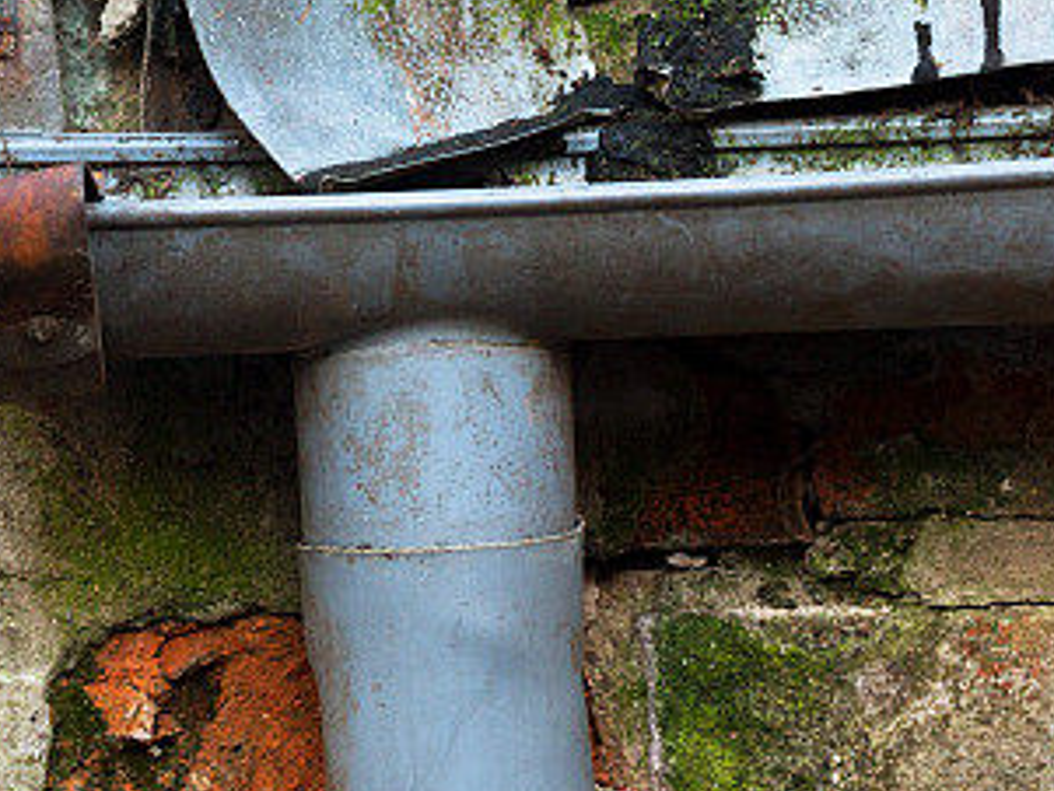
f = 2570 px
Tell me how far into the scene the metal downpipe sits, measured from the camera. (in inches)
Answer:
23.4 in
Please tell me the depth of the point at (446, 138) as seen from the camera. (in inches)
Answer:
24.3 in
Is the metal clamp seen at (26, 285) in excess of 10 in from the lens?
Answer:
Yes
Find the distance between the point at (148, 488) and the camera. (in inches)
Answer:
25.8 in
Report the depth value at the point at (180, 152). (in inches)
Answer:
24.5 in
In this picture, how far from the camera is the point at (337, 481)? (in inches)
Answer:
23.9 in
